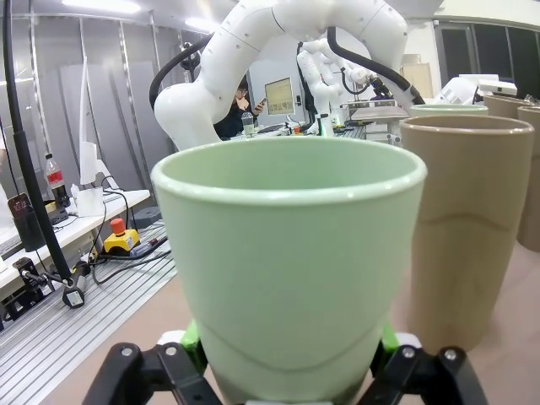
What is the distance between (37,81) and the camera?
237.9 cm

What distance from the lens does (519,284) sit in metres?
0.221

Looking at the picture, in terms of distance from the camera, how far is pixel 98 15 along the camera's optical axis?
2.782 meters

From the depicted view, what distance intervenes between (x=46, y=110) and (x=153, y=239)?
9.678ft

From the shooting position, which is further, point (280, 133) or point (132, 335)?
point (280, 133)

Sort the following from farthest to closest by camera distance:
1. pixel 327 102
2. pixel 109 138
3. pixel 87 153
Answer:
pixel 109 138, pixel 327 102, pixel 87 153

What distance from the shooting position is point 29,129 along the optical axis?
7.950 feet

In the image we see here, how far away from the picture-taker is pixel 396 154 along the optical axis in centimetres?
8.7

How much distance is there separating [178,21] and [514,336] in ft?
17.614

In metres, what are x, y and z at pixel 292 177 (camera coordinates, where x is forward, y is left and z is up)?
(0.119, -0.009, 0.013)

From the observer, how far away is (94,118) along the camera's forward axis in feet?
10.143

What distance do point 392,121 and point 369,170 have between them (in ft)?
6.722

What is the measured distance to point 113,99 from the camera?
333.8 cm

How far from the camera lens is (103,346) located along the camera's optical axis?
0.253 m

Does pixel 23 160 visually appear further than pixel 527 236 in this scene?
Yes

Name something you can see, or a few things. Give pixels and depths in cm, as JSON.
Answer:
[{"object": "brown cup", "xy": [464, 229], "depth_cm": 14.2}, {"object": "mint cup", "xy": [288, 253], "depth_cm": 5.8}]

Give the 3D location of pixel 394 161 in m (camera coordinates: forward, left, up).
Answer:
(0.088, -0.039, 0.015)

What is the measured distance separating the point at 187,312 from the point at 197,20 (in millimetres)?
5458
